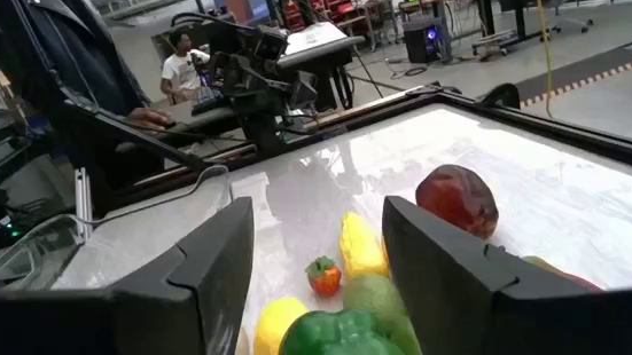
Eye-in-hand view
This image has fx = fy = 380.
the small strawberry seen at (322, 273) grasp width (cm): 3.1
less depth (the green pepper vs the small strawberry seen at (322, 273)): green pepper
